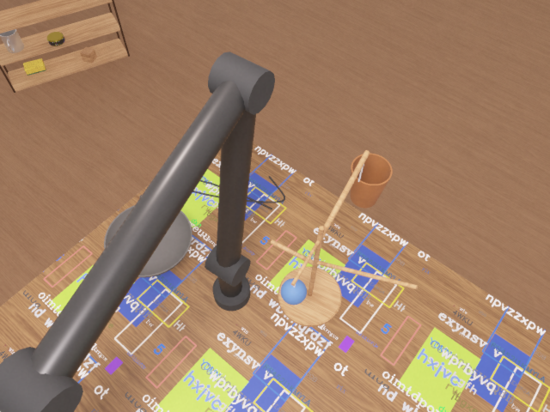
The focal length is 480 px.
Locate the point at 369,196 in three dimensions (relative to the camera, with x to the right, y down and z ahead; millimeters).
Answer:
(188, -20, 956)

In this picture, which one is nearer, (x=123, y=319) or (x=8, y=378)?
(x=8, y=378)

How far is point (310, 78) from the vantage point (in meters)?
2.710

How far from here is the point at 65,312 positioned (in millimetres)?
460

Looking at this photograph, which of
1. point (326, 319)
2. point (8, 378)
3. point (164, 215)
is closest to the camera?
point (8, 378)

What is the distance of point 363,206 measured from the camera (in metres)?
0.997

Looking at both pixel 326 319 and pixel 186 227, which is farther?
pixel 186 227

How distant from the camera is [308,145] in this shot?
2.432 metres

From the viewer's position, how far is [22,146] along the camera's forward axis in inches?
94.70

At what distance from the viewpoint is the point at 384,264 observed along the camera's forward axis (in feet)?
3.391

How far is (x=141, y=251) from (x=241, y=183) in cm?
24.0

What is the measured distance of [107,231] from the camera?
1.014m

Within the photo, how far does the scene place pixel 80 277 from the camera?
100.8 cm

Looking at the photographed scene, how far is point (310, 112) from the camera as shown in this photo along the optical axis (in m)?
2.564

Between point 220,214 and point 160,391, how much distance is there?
0.370m

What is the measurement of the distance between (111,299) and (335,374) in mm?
558

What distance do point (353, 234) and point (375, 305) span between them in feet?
0.558

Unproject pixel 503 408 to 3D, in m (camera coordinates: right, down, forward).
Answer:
(0.412, 0.366, 0.874)

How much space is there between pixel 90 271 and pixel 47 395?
117 mm

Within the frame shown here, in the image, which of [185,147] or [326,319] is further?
[326,319]

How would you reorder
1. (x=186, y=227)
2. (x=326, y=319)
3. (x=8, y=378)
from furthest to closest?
(x=186, y=227)
(x=326, y=319)
(x=8, y=378)

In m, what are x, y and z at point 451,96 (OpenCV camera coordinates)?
(0.965, -0.599, 2.643)

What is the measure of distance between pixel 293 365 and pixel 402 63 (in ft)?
7.533
